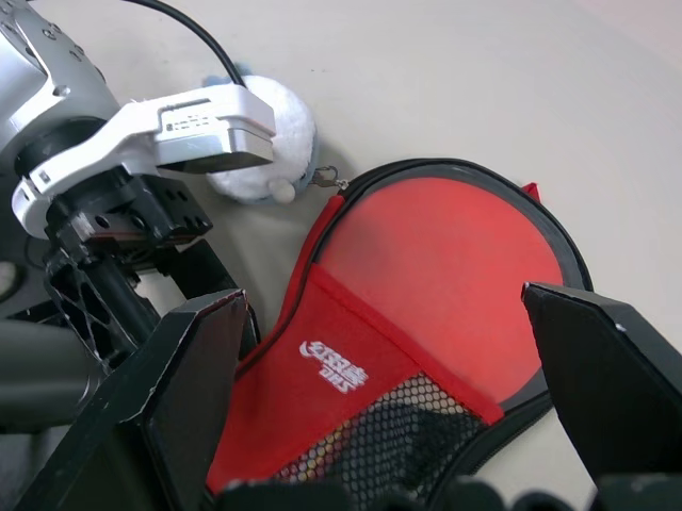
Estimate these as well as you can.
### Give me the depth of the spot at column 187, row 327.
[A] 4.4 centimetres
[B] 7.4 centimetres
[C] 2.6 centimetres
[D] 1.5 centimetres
B

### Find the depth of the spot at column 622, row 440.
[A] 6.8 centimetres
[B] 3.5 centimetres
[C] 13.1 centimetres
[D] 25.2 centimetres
A

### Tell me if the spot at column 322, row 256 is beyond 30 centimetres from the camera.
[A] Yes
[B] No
B

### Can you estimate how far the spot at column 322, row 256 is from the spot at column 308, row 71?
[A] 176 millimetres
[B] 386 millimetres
A

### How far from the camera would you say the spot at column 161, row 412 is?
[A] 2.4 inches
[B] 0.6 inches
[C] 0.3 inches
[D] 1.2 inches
A

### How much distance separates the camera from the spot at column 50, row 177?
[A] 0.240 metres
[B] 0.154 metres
B

